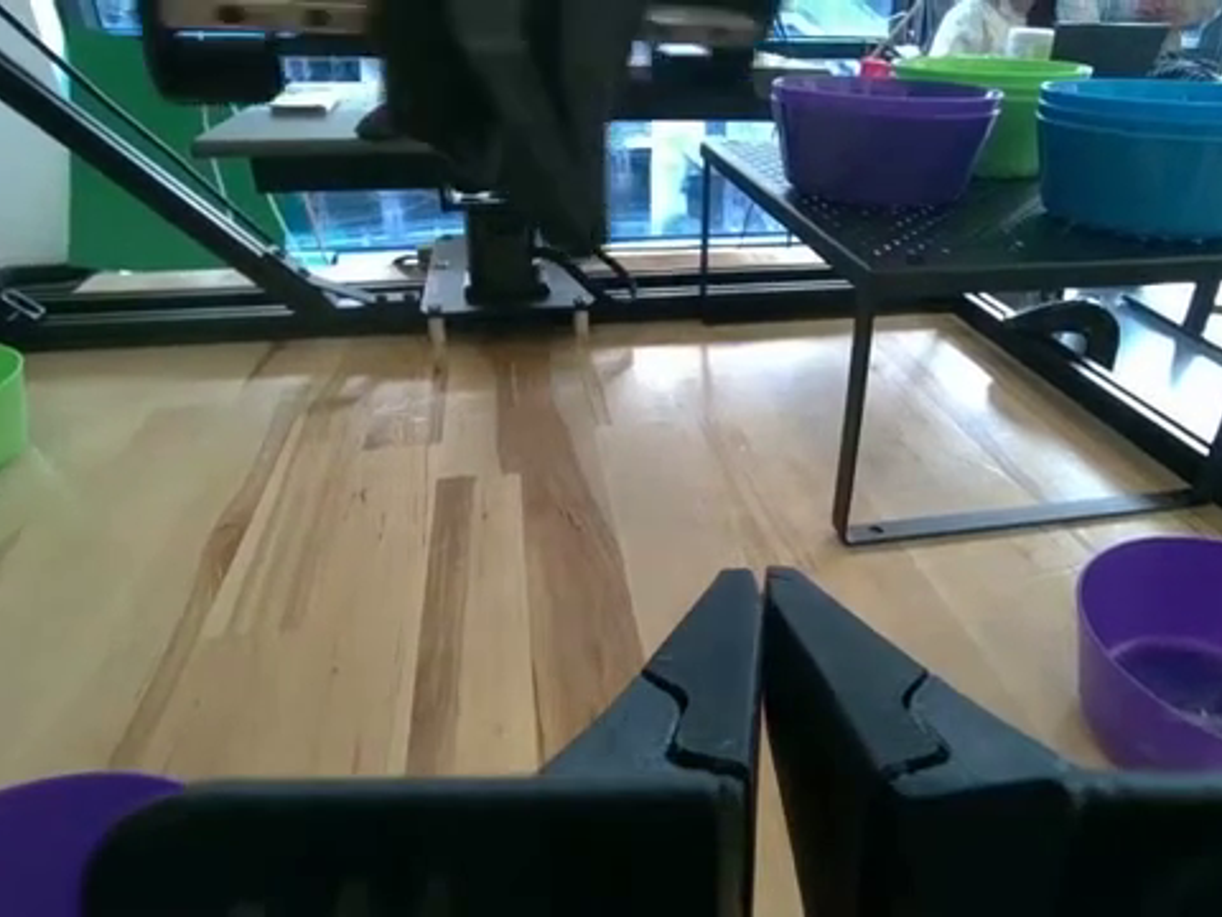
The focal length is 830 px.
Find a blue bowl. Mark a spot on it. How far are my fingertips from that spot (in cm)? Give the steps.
Where the fingertips would meet: pixel (766, 604), depth: about 10.9 cm
Blue bowl: pixel (1149, 187), depth: about 36.3 cm
Ahead = object depth - fingertip depth = 36.3 - 10.9 = 25.4 cm
Right of the fingertips: about 19.4 cm
Down from the fingertips: about -14.1 cm
Straight-line distance = sqrt(ahead^2 + right^2 + down^2) = sqrt(25.4^2 + 19.4^2 + (-14.1)^2) = 34.9 cm
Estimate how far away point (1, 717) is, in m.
0.294
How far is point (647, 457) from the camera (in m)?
0.470
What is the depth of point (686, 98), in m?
0.297
